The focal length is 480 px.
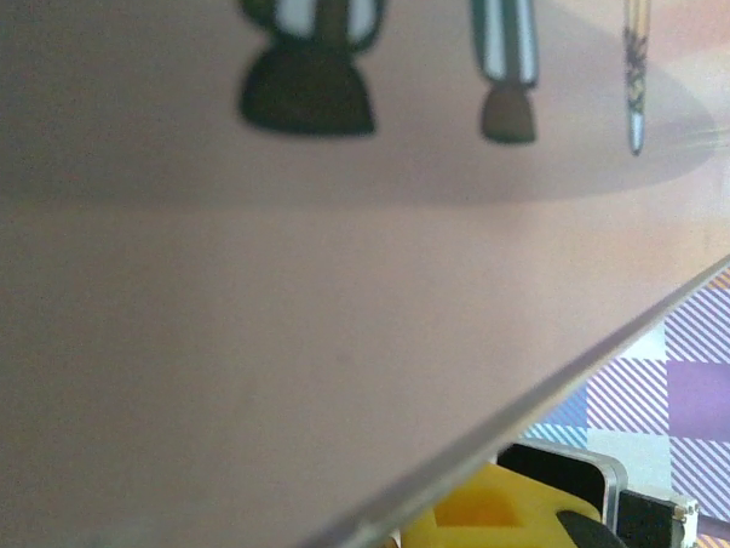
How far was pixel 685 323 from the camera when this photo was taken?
22.30 inches

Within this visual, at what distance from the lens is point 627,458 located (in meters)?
0.554

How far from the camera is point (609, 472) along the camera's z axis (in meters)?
0.163

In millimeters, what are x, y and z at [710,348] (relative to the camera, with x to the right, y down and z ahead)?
(407, 88, 552)

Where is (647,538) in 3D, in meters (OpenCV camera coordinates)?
(0.093, 0.087, 0.153)

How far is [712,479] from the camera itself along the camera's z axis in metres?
0.521

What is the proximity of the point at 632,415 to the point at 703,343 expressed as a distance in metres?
0.119

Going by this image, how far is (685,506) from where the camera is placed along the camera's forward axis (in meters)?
0.158

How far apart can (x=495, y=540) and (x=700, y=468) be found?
0.623 meters

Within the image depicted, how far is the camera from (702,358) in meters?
0.552

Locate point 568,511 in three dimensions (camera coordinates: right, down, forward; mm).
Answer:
(27, 31, 61)

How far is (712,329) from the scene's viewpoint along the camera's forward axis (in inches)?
21.86

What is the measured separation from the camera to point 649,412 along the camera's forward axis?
558 millimetres

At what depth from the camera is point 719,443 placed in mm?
526
